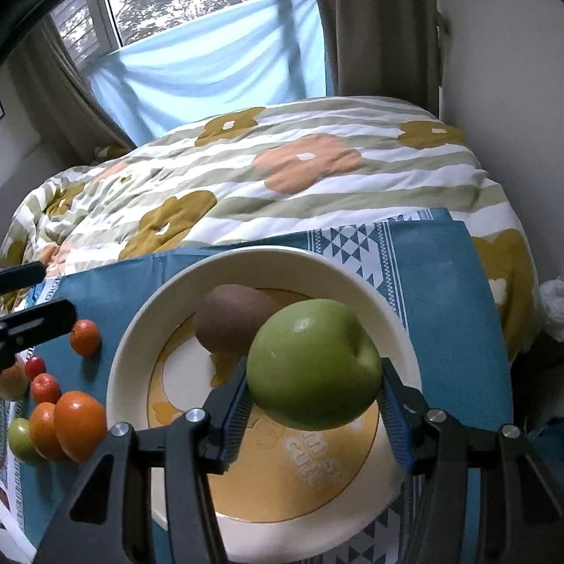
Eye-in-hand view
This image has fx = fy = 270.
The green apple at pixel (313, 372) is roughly 0.050 m across.
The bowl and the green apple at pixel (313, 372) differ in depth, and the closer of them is the green apple.
